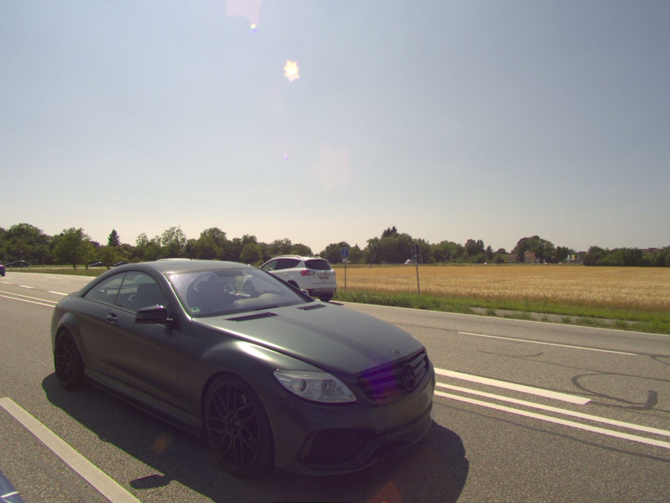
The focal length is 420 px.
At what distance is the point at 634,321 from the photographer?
13.6 m

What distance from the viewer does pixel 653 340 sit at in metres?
8.84

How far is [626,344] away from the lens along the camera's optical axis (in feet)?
26.6

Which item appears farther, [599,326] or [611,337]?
[599,326]

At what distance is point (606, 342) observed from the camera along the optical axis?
8340 millimetres

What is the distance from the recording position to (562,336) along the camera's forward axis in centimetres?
887

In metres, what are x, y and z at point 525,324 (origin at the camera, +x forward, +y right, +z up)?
(10.91, 4.77, -1.78)

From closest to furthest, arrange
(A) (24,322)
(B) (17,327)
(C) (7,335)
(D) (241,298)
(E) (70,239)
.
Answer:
(D) (241,298) → (C) (7,335) → (B) (17,327) → (A) (24,322) → (E) (70,239)

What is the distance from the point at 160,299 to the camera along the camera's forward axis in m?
5.40

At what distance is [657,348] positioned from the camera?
7.81 m

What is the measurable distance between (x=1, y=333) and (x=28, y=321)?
1.76 m

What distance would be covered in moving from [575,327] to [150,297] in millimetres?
9695

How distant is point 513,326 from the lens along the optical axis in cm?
1031

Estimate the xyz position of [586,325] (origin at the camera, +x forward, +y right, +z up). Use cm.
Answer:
(1173, 670, -192)

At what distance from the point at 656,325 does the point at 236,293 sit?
10.9 metres

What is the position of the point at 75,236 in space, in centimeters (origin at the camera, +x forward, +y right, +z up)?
(6917, -4489, 253)

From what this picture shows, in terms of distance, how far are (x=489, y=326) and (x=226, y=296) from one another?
22.9 ft

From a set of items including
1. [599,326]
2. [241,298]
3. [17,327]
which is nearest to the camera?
[241,298]

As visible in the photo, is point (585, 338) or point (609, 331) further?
point (609, 331)

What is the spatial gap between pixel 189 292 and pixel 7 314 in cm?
899

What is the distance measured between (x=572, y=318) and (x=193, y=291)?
13030 mm

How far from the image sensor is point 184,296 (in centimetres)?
512

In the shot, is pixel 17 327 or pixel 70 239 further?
pixel 70 239
